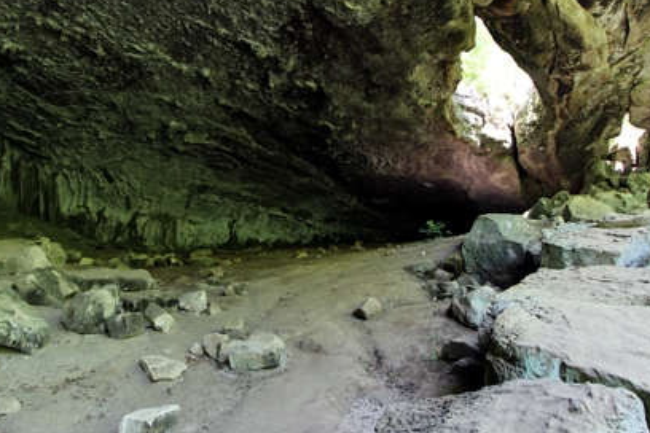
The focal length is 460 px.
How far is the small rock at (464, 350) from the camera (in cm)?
253.5
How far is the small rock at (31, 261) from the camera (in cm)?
392.0
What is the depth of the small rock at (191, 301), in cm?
346.5
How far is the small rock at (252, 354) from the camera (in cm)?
258.2
